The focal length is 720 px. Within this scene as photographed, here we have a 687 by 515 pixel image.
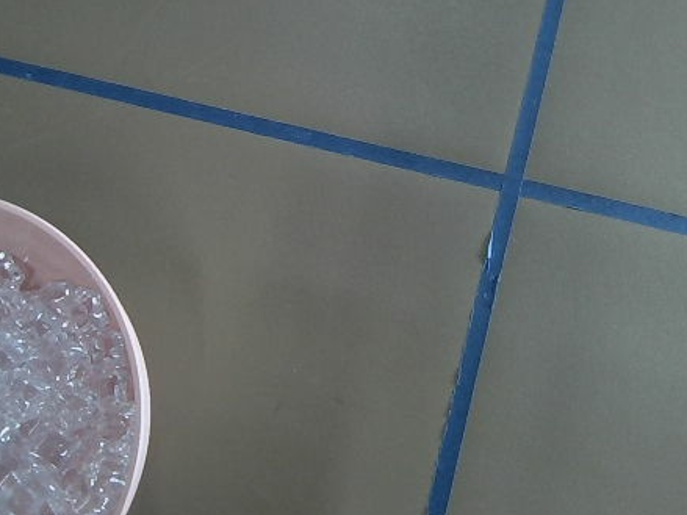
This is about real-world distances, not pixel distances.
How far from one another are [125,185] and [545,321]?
247mm

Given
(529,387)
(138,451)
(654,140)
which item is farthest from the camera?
(654,140)

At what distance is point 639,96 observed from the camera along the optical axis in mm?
418

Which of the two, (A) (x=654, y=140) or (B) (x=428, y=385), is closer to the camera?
(B) (x=428, y=385)

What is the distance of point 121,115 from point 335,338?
0.596 ft

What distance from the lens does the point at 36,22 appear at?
1.425 ft

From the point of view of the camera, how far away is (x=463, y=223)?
405 millimetres

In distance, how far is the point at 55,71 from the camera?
42.7 centimetres

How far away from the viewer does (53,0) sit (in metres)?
0.437

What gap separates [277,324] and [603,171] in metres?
0.200

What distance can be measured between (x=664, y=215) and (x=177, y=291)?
0.272 metres

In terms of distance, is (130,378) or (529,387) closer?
(130,378)

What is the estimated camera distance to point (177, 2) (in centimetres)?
43.5

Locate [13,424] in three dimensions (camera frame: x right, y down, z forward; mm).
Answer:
(-161, 82, 346)

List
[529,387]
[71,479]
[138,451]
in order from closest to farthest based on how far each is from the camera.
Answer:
1. [138,451]
2. [71,479]
3. [529,387]

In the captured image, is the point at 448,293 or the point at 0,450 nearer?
the point at 0,450

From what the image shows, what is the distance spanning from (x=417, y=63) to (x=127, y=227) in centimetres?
19.2

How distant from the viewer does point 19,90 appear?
426mm

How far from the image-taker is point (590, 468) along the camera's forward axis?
1.242 ft

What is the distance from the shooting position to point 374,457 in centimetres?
38.1

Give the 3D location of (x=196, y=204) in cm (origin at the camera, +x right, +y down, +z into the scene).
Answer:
(-8.4, -3.0, 41.0)

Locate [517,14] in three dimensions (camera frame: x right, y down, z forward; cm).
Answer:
(10.1, -14.2, 42.9)
